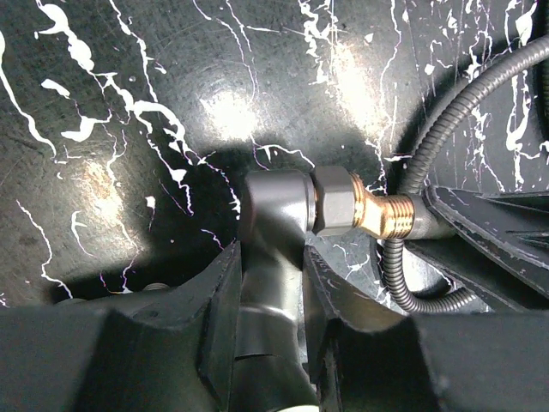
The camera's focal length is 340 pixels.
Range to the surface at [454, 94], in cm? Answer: ~22.4 centimetres
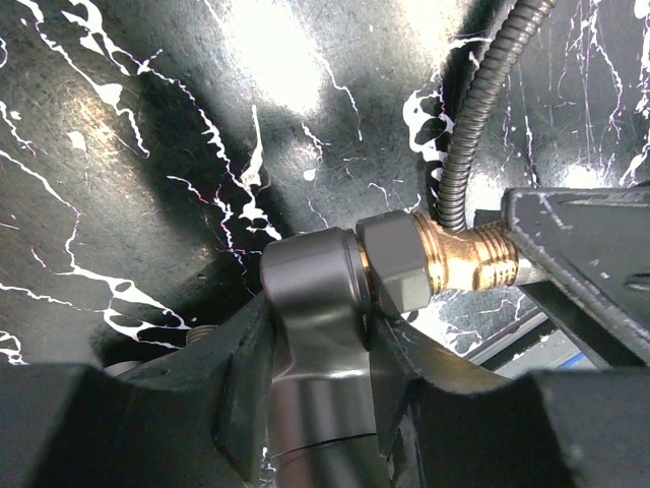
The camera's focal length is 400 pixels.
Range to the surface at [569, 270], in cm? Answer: ~10.8 centimetres
